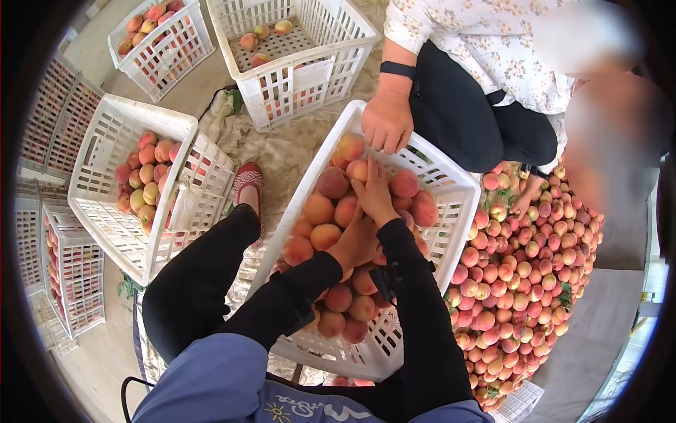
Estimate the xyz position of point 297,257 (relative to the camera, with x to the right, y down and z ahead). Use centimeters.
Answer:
(-9.7, 9.8, 43.3)

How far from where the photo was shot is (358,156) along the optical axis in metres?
0.488

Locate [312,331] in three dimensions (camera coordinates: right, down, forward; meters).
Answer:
(-0.075, 0.289, 0.450)

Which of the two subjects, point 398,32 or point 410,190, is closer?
point 398,32

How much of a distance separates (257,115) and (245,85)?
6.98 inches

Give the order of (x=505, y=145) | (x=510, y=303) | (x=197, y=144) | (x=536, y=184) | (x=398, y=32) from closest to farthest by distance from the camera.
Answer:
(x=398, y=32)
(x=197, y=144)
(x=505, y=145)
(x=536, y=184)
(x=510, y=303)

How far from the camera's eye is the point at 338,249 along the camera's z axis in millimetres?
393

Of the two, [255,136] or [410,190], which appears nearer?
[410,190]

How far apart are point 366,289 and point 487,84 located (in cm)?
56.1

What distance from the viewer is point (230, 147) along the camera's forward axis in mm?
580

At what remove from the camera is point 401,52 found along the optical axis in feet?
0.992

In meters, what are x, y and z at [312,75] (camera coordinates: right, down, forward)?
(-0.078, -0.329, 0.455)

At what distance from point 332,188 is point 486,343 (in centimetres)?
83.6

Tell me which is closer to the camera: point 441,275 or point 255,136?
point 441,275

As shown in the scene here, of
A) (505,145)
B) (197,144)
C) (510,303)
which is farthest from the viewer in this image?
(510,303)

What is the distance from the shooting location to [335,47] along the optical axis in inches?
14.20

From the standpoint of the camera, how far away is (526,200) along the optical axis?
0.599m

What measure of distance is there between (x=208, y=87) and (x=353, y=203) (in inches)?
27.75

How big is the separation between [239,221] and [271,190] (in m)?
0.214

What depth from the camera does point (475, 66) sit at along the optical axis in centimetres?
32.7

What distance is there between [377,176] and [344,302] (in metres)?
0.294

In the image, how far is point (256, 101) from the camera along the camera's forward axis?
440mm

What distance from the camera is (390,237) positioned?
36.8cm
